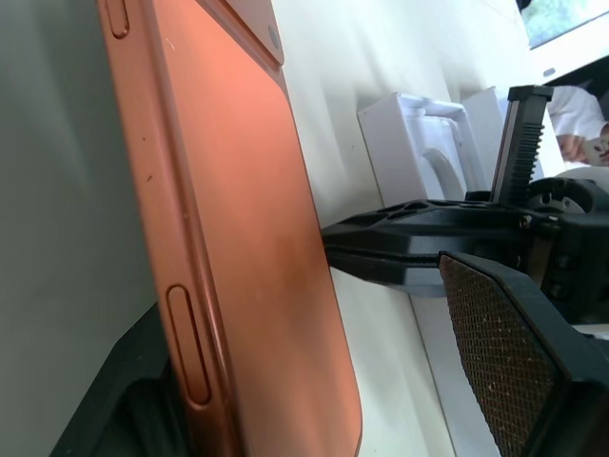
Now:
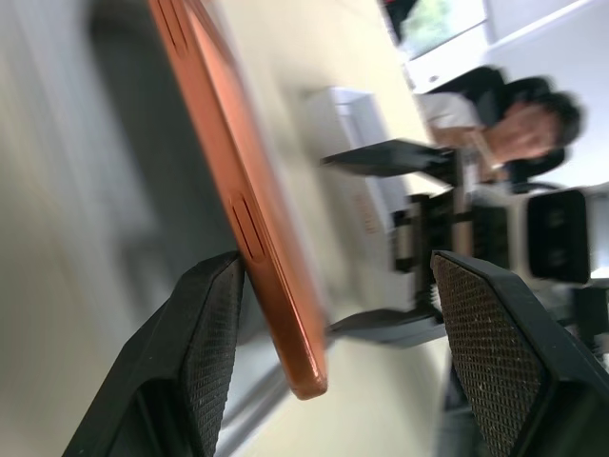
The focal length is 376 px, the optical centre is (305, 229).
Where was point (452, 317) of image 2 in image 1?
on the gripper
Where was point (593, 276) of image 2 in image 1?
out of view
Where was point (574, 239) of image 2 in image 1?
out of view
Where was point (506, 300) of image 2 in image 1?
on the gripper
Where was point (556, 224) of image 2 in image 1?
out of view
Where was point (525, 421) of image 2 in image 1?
on the gripper
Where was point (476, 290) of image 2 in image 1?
on the gripper
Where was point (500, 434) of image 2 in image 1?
on the gripper
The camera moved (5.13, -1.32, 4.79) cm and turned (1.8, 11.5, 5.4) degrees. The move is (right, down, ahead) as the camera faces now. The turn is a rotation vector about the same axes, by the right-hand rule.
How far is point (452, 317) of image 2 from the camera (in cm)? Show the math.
Match in image 1: it moves with the camera, so can't triangulate
Estimated depth ≈ 9.4 cm
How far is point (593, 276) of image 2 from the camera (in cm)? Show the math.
Match in image 1: out of view, so can't triangulate
Estimated depth ≈ 15.3 cm
